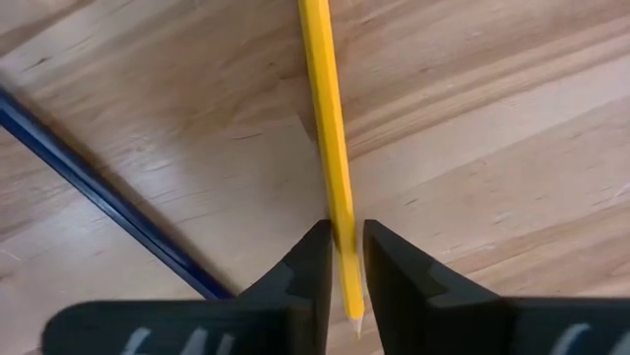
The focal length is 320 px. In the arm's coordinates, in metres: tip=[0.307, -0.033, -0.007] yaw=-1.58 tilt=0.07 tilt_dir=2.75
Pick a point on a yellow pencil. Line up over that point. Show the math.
Yellow pencil: at (330, 148)
Going straight down, the gripper lands at: (351, 232)
Error right in the image ~ -0.007 m
Error up in the image ~ 0.030 m
Image right, in the arm's axes = (cos(yaw), sin(yaw)) = (cos(-1.58), sin(-1.58)) = (-0.009, -1.000)
Image up, in the arm's axes = (-sin(yaw), cos(yaw)) = (1.000, -0.009)
Move = error right * image right + error up * image up = -0.007 * (-0.009, -1.000) + 0.030 * (1.000, -0.009) = (0.030, 0.007) m
Target = tip + move = (0.307, -0.033) + (0.030, 0.007) = (0.337, -0.026) m
Distance to move = sqrt(0.030**2 + 0.007**2) = 0.031 m
Lined up before moving (within 0.02 m)? 0.031 >= 0.02, so no
